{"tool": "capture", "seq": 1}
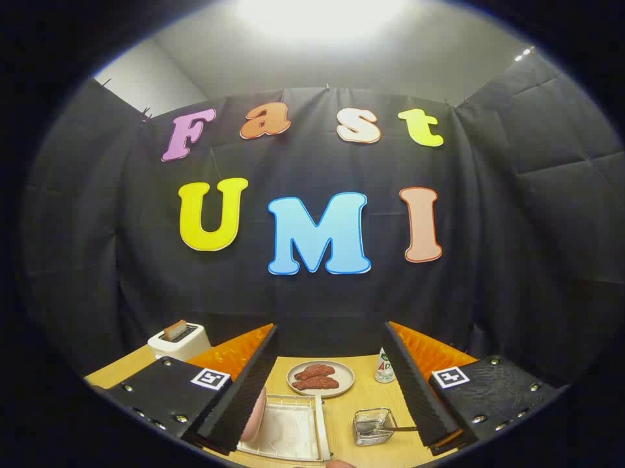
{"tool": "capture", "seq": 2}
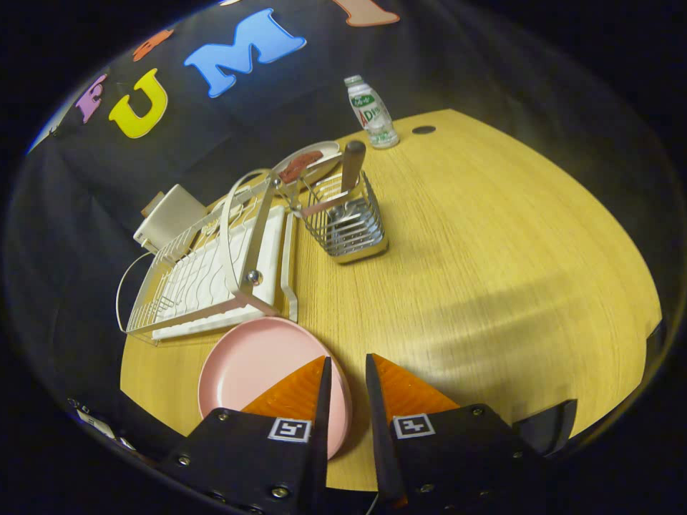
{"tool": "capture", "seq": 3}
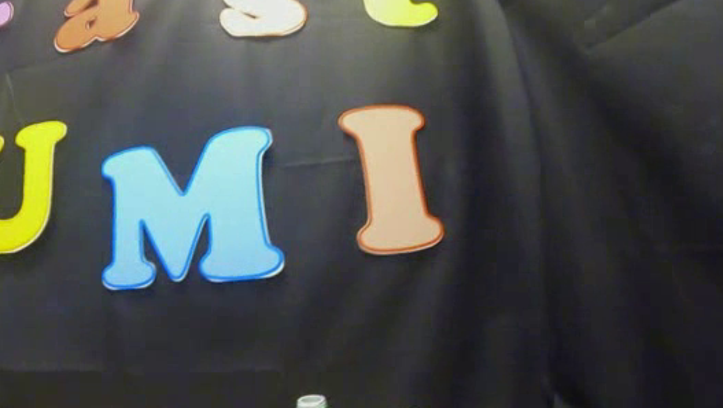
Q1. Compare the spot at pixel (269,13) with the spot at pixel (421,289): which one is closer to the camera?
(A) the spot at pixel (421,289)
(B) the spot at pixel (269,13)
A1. A

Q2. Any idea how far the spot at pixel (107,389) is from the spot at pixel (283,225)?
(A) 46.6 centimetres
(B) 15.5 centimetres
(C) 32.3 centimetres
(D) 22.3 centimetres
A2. A

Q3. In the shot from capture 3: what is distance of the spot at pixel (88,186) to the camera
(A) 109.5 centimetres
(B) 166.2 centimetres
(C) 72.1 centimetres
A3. C

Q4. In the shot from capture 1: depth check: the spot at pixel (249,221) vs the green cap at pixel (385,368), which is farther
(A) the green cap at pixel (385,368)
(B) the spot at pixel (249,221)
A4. B

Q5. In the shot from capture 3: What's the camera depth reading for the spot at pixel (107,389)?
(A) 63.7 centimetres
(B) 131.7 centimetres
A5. A

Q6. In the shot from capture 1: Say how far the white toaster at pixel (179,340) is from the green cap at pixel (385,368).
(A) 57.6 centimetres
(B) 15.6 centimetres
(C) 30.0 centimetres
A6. A

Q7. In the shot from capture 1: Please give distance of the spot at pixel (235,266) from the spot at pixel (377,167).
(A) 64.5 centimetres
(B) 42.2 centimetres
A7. A

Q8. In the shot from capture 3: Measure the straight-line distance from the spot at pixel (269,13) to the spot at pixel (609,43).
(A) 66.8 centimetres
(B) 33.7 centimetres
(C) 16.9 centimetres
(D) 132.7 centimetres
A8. A

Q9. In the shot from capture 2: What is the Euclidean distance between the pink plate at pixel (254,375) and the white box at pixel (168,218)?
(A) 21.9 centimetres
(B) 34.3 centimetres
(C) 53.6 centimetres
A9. C

